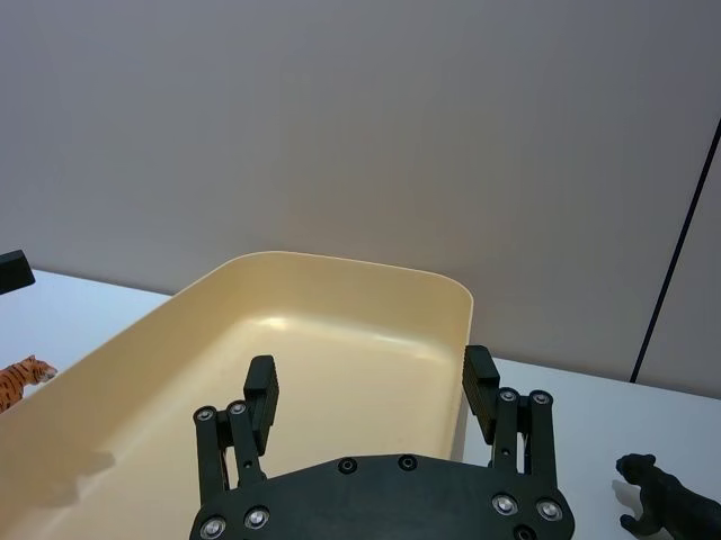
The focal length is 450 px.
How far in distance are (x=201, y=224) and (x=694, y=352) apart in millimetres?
486

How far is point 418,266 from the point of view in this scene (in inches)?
16.69

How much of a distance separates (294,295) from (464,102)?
25.3cm

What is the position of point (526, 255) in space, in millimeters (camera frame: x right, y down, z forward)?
(145, -13, 385)

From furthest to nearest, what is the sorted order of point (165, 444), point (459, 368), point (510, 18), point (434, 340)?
1. point (434, 340)
2. point (459, 368)
3. point (165, 444)
4. point (510, 18)

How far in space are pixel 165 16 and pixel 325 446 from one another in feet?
1.271

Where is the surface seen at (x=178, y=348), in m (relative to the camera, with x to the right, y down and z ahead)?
(-0.157, 0.068, 0.385)

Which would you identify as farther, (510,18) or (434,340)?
(434,340)

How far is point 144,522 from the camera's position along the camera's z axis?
11.18 inches

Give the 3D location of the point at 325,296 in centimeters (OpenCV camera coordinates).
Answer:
(-3.5, 2.7, 46.2)

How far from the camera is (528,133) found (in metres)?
0.339

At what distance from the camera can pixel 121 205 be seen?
503 millimetres

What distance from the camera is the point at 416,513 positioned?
0.101 metres

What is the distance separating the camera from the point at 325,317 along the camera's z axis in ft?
1.536

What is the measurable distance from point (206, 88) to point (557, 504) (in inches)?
16.43

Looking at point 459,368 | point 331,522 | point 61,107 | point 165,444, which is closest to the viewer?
point 331,522

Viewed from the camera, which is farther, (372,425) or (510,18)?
(372,425)

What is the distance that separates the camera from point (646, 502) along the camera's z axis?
0.263 meters

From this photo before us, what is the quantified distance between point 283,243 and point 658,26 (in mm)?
350

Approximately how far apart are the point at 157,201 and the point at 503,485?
47.5 centimetres

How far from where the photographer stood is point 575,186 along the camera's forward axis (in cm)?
34.5

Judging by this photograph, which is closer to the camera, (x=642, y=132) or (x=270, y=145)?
(x=642, y=132)

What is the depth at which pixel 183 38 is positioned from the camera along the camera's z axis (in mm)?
388
